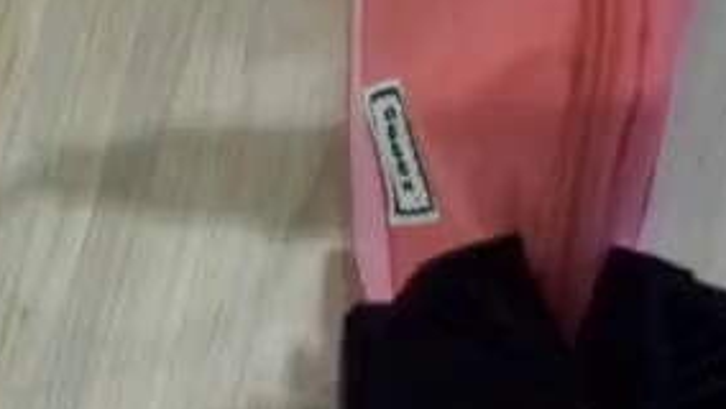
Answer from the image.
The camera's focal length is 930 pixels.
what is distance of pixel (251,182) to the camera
around 10.9 inches

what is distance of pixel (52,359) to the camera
around 10.8 inches

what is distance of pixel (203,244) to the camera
around 10.9 inches

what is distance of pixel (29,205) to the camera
around 10.8 inches

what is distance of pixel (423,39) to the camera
around 8.2 inches

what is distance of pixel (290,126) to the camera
around 10.9 inches

